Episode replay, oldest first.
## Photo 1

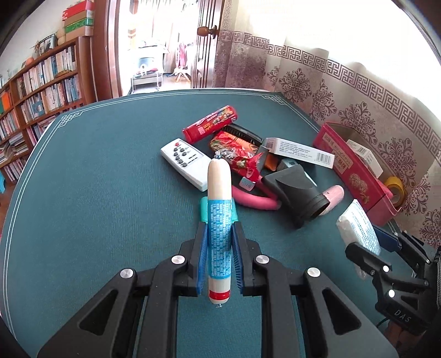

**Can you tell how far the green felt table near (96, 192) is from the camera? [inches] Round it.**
7

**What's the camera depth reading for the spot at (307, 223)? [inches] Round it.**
8

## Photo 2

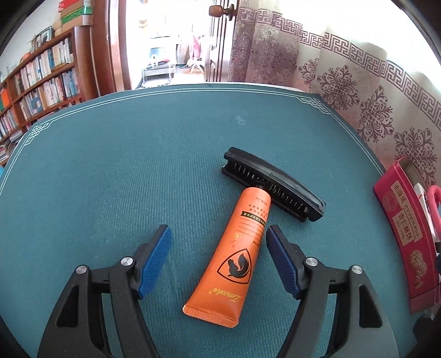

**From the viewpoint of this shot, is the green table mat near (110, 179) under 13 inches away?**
Yes.

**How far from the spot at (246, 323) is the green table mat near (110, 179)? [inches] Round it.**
7

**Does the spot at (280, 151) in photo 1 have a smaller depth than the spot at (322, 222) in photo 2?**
No.

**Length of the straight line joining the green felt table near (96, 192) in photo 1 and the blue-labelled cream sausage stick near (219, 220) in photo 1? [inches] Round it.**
7

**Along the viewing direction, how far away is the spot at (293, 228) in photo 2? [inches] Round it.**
5

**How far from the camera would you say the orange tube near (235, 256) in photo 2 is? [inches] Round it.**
4

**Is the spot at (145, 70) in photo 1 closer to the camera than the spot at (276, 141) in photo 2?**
No.

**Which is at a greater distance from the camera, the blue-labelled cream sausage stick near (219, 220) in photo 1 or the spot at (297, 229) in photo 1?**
spot at (297, 229) in photo 1

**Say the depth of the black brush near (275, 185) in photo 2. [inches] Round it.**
5

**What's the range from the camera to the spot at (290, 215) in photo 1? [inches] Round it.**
8

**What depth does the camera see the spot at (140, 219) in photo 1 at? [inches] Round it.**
7

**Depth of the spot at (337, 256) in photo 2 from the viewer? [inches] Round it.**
5

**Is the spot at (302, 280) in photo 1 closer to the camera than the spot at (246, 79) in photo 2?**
Yes.

